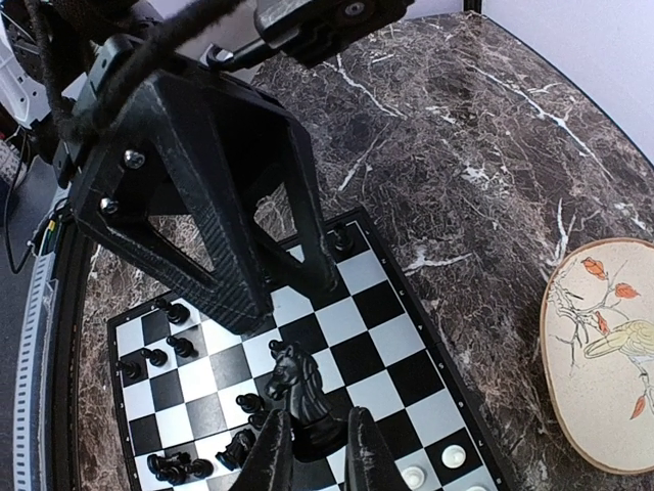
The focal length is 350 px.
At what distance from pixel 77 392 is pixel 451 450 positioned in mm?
355

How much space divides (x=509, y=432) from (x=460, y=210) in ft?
0.66

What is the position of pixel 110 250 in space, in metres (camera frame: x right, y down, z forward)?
(-0.074, 0.001, 0.111)

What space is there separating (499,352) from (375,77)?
1.275 feet

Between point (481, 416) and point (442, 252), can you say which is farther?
point (442, 252)

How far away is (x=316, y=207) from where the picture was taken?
141 millimetres

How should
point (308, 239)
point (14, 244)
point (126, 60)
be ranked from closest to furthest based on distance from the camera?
1. point (126, 60)
2. point (308, 239)
3. point (14, 244)

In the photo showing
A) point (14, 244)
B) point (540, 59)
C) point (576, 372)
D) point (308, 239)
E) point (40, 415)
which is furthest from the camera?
point (14, 244)

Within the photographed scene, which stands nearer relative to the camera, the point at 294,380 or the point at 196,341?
the point at 294,380

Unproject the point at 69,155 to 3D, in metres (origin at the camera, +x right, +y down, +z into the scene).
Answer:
(-0.093, -0.034, 0.106)

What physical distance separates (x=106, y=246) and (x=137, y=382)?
21.4 cm

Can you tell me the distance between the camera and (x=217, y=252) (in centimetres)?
9.9

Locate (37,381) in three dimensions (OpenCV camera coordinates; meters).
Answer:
(-0.329, 0.158, 0.299)

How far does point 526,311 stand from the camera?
0.814 feet

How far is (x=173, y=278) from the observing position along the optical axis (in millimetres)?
108

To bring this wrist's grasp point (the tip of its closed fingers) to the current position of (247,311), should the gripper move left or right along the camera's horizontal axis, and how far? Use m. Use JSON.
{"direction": "left", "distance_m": 0.021}

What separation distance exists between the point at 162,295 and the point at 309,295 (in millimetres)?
218

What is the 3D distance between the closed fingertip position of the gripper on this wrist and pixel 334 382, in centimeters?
15.3

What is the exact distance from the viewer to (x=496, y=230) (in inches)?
11.50

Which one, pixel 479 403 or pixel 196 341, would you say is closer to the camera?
pixel 479 403

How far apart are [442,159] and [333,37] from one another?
26.3 cm

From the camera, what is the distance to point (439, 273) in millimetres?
283

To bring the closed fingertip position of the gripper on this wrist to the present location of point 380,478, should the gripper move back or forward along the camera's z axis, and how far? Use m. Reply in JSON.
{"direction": "back", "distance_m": 0.033}

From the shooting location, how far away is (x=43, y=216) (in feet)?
1.52

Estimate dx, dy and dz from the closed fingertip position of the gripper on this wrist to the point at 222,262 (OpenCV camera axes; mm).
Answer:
(-28, -47, 6)

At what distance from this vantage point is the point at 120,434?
0.24 m

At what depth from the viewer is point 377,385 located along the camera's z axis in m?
0.23
